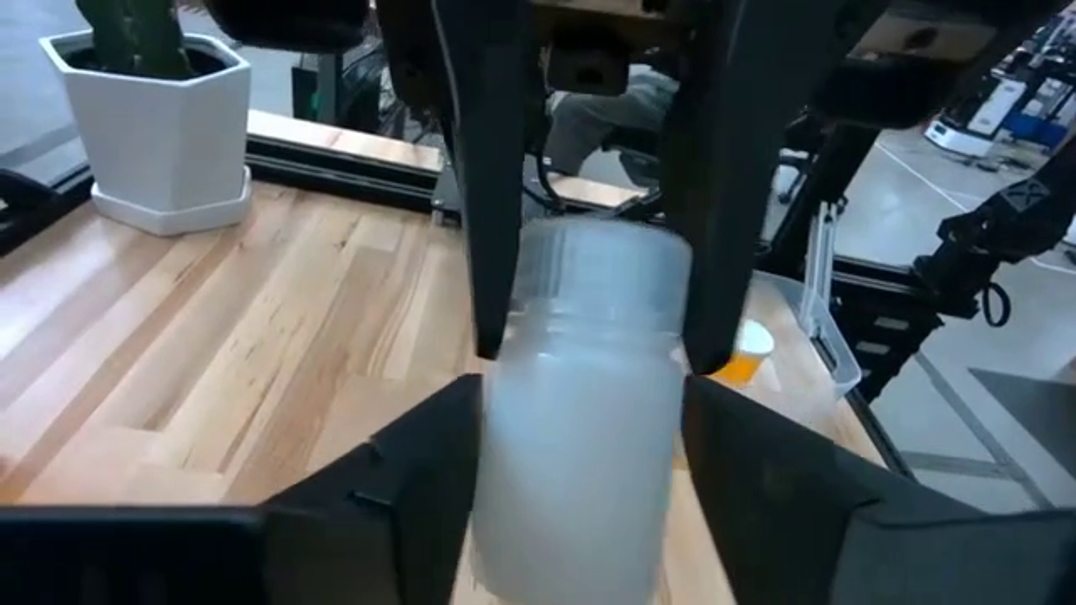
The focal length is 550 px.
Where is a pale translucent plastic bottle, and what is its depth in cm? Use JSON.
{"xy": [584, 378], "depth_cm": 9.4}
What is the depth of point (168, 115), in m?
0.426
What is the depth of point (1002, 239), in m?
0.638
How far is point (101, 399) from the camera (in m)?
0.347
